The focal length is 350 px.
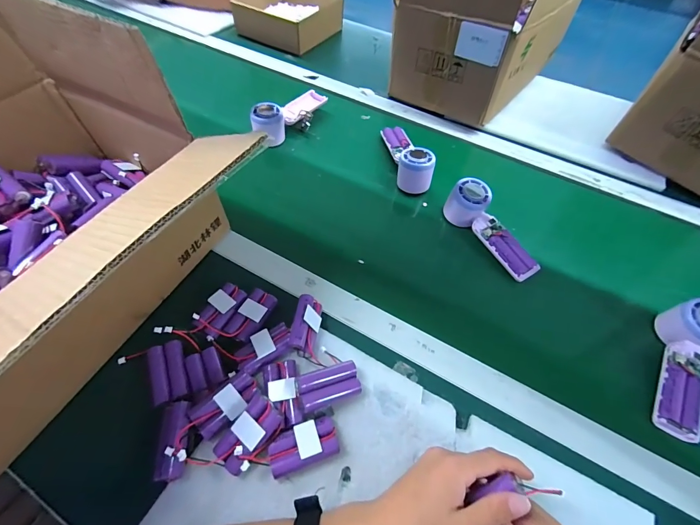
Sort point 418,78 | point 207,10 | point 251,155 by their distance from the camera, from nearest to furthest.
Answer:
point 251,155 → point 418,78 → point 207,10

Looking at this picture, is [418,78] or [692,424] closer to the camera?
[692,424]

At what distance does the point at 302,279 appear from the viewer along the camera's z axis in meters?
0.466

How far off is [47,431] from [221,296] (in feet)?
0.697

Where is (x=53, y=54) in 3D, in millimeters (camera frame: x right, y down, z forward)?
(-307, -215, 358)

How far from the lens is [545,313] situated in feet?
2.044

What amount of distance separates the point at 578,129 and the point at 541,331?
15.83 inches

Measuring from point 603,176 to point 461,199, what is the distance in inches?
12.05

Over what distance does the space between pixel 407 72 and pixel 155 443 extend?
0.708 m

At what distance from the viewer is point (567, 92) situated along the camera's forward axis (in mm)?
711

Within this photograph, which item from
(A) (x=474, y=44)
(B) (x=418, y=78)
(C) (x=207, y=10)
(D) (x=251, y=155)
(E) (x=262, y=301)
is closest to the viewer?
(D) (x=251, y=155)

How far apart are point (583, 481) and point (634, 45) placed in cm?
253.2

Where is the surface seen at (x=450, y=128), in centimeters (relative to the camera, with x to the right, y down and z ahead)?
(19.5, -26.2, 67.3)

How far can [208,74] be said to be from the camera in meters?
0.980

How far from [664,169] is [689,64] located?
0.157m

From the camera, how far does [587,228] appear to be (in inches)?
28.44

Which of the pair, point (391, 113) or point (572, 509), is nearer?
point (572, 509)

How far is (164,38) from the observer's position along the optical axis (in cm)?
91.3

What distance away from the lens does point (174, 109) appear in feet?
1.138

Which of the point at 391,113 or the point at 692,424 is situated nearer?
the point at 692,424

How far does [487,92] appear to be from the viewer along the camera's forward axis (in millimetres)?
602

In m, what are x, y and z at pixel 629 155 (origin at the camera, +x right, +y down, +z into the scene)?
(0.487, -0.186, 0.603)

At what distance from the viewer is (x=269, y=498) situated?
1.056 ft
